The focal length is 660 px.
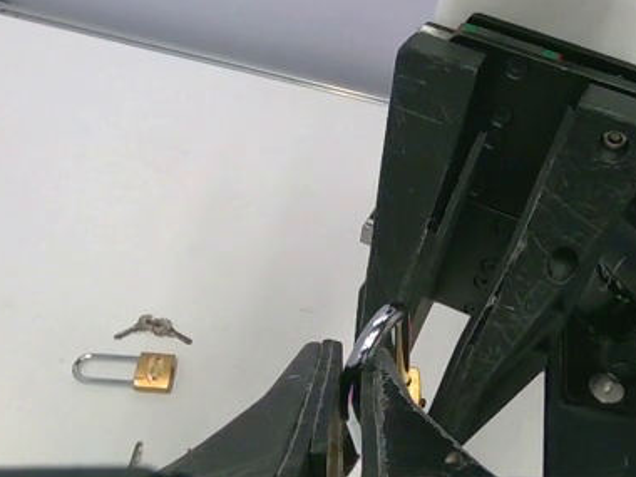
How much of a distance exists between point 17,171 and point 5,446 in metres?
0.274

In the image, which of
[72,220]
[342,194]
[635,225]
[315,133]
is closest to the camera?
[635,225]

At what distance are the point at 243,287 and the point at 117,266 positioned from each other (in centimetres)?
10.7

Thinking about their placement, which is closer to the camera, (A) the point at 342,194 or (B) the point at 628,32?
(B) the point at 628,32

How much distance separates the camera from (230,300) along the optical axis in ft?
1.836

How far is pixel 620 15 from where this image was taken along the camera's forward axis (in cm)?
16.1

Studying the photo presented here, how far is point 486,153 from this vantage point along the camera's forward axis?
0.612ft

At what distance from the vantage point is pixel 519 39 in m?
0.174

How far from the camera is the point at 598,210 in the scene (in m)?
0.163

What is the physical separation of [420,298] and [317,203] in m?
0.463

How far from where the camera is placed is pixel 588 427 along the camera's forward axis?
19.79 inches

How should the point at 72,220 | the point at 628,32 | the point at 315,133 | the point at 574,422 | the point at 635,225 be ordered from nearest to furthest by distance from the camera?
the point at 628,32, the point at 635,225, the point at 574,422, the point at 72,220, the point at 315,133

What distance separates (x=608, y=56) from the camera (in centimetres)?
16.8

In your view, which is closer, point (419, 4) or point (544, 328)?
point (544, 328)

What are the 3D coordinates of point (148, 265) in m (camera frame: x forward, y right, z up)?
(0.576, -0.145, -0.024)

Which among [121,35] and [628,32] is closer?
[628,32]

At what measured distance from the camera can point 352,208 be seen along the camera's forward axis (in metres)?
0.644

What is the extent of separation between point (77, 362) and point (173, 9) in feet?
1.535

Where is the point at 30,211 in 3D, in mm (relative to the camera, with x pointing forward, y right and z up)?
(603, -253, 23)

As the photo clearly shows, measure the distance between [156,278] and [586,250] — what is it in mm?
452

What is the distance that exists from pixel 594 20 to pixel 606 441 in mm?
428

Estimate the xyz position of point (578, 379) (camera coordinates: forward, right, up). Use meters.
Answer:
(0.529, 0.219, -0.118)

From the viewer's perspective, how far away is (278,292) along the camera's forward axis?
0.571m
